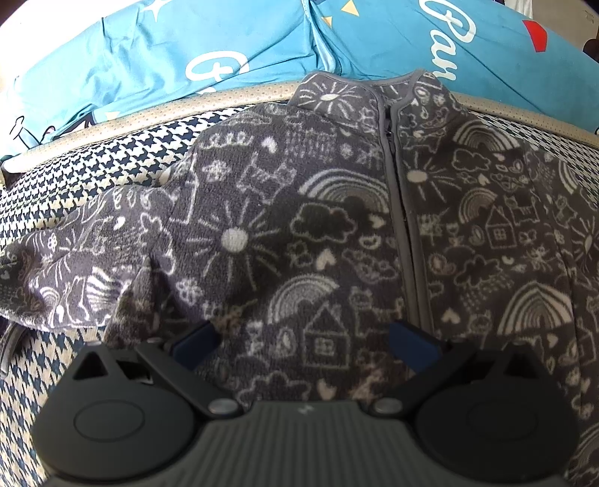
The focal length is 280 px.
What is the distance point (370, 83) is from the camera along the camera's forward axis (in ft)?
0.80

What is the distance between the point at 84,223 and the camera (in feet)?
0.60

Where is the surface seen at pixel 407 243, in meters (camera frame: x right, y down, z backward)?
(0.065, -0.009, -0.168)

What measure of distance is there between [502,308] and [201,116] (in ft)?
1.06

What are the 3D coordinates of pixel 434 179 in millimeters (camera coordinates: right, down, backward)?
(99, -60, -192)

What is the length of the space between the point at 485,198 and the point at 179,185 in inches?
8.67

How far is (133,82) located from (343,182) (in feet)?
1.02

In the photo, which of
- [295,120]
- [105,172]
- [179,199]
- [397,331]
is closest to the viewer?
[397,331]

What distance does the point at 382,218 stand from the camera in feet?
0.59

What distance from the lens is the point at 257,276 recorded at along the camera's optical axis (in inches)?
6.36

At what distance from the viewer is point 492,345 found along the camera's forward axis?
0.415ft

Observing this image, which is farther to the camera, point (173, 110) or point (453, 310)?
point (173, 110)

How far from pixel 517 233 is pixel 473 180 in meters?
0.06

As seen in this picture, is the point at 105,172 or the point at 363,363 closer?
the point at 363,363

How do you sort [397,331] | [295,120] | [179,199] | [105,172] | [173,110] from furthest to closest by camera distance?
[173,110] → [105,172] → [295,120] → [179,199] → [397,331]

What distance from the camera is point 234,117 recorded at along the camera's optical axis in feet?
0.57

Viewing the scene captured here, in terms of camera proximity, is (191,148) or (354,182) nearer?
(191,148)

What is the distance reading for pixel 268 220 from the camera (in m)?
0.17

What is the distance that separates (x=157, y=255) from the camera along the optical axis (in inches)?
5.54

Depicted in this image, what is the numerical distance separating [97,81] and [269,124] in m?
0.30

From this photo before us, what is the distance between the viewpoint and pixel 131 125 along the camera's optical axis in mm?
272

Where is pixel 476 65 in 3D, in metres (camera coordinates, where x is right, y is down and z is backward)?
(0.225, -0.254, -0.249)

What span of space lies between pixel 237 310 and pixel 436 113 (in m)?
0.23
